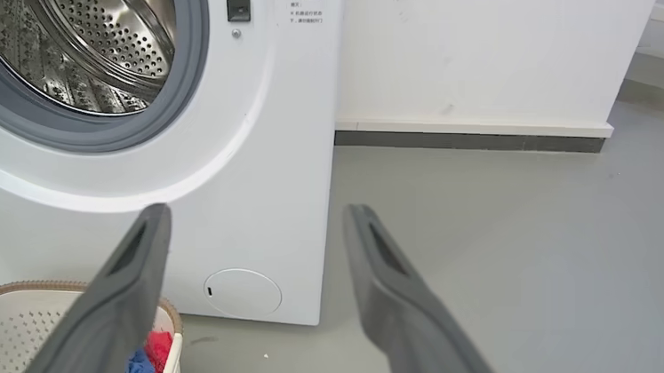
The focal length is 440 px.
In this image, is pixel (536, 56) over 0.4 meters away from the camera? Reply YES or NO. YES
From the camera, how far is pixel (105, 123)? Estimated at 49.2 centimeters.
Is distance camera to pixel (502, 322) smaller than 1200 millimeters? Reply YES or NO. YES
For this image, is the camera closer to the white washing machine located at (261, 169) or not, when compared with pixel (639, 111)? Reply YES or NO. YES
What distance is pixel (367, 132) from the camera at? Its depth is about 113.2 centimeters.
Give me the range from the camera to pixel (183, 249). About 56.8 centimeters from the camera.
